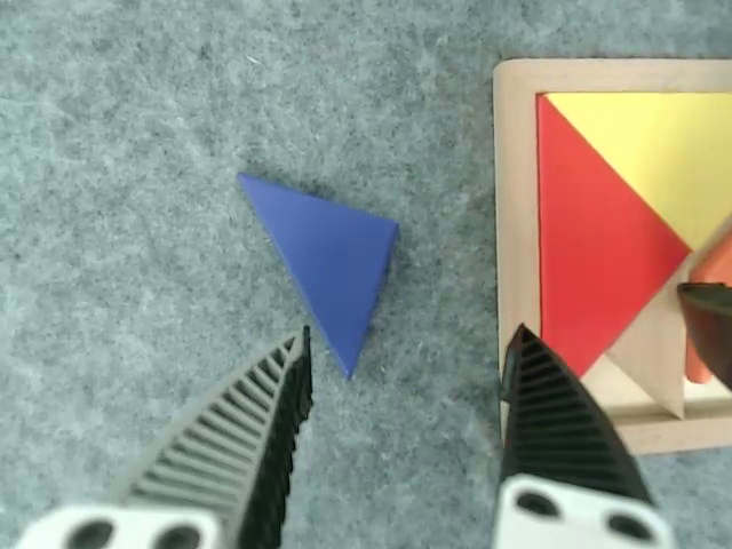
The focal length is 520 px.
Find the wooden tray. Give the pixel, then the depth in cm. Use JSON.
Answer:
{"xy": [516, 206], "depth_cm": 15.7}

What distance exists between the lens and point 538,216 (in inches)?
6.14

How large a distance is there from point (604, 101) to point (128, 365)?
161 mm

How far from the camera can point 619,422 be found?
0.542 feet

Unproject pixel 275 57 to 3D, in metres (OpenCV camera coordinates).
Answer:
(-0.026, -0.065, 0.154)

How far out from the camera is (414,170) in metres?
0.159

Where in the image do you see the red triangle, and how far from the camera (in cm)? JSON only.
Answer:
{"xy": [595, 239], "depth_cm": 15.7}

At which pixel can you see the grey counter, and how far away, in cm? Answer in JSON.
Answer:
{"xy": [136, 116], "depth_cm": 15.0}

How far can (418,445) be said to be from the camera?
0.162 m

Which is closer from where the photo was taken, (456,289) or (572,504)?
(572,504)

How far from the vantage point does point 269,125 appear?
15.4cm

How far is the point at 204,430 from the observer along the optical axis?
9.2 centimetres

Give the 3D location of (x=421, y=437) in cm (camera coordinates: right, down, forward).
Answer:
(1.8, 5.0, 16.2)

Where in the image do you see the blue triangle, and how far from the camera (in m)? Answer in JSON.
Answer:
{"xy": [325, 259], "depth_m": 0.147}

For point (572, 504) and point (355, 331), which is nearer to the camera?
point (572, 504)

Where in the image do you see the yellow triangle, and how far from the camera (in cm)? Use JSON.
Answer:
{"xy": [663, 144], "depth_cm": 15.9}

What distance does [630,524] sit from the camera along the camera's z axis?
0.070 m

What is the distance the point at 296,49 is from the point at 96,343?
0.104 meters

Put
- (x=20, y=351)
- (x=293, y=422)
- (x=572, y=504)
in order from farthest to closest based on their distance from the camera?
(x=20, y=351) → (x=293, y=422) → (x=572, y=504)

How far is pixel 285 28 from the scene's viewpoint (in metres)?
0.154

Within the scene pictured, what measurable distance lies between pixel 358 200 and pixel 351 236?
0.052 ft

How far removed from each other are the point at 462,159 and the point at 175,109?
0.285ft
